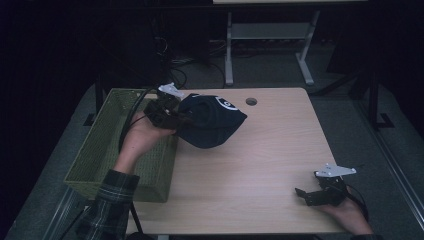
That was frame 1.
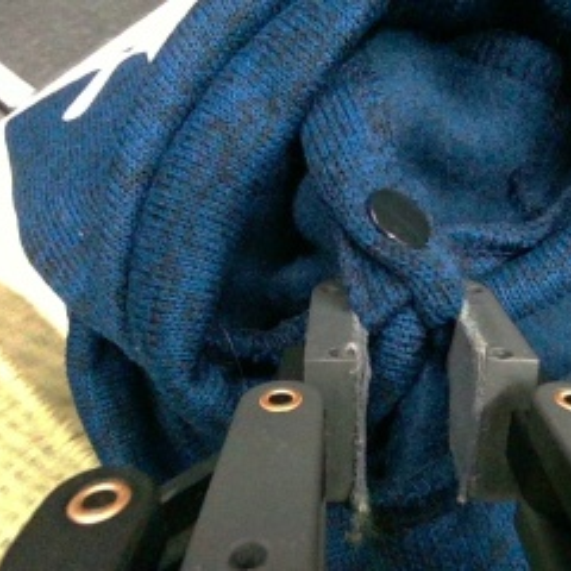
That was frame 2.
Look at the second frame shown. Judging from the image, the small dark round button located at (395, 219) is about 1.2 centimetres long.
